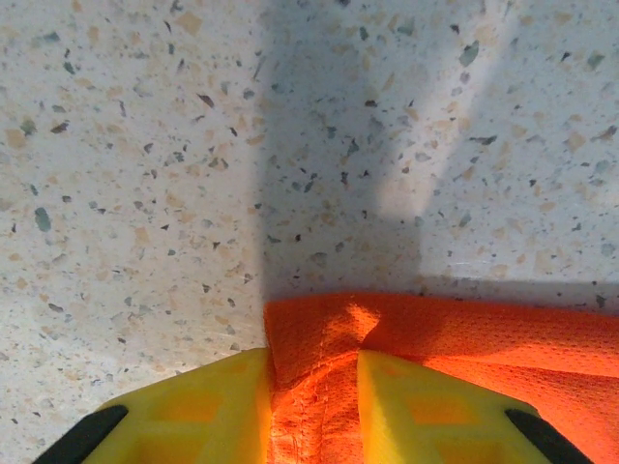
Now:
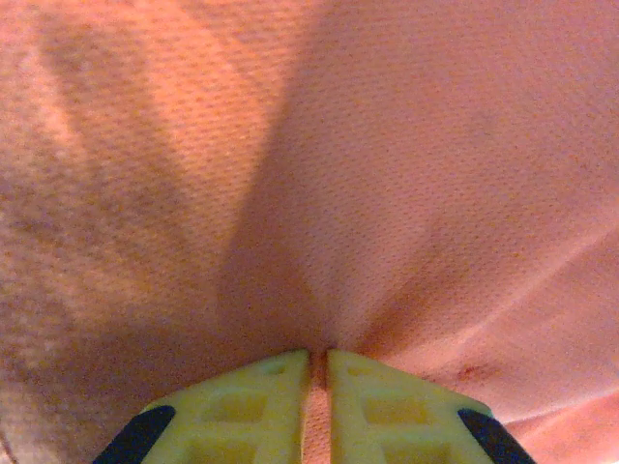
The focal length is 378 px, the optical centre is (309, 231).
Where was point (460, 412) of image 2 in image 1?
on the gripper
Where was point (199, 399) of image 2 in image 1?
on the gripper
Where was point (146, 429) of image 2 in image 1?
on the gripper
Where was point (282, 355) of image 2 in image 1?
on the gripper
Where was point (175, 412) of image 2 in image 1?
on the gripper
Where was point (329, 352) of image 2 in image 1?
on the gripper
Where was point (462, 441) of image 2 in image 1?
on the gripper
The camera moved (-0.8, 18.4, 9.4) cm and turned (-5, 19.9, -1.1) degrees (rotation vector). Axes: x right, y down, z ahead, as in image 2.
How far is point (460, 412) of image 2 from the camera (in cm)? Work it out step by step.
Same point in image 1: it moves with the camera, so can't triangulate
Estimated depth ≈ 6.2 cm
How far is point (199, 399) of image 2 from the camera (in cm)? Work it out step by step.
Same point in image 1: it moves with the camera, so can't triangulate
Estimated depth ≈ 6.7 cm
